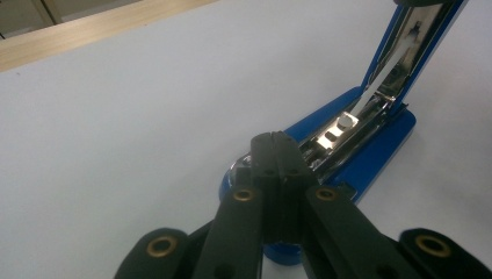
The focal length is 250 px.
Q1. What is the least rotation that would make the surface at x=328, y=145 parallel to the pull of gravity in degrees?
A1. 78

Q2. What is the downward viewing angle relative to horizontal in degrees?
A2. 51

